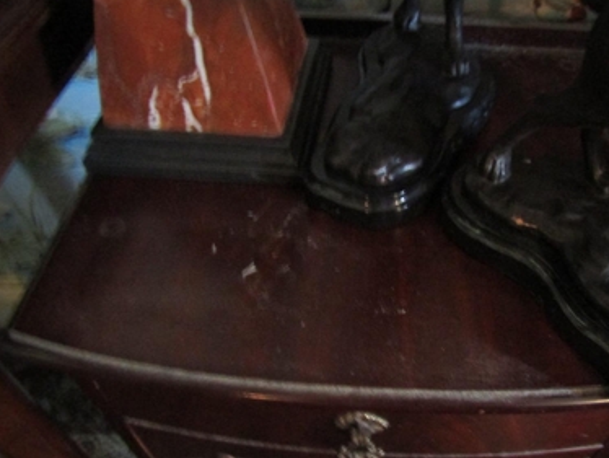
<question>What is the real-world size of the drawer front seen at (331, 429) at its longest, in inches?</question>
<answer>About 14.3 in, I think.</answer>
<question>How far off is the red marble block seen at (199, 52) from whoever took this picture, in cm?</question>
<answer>The depth is 55.4 cm.</answer>
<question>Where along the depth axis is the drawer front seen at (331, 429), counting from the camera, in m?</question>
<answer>0.548 m, roughly.</answer>
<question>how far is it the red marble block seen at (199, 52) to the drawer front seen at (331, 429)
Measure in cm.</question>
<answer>Close to 27.9 cm.</answer>
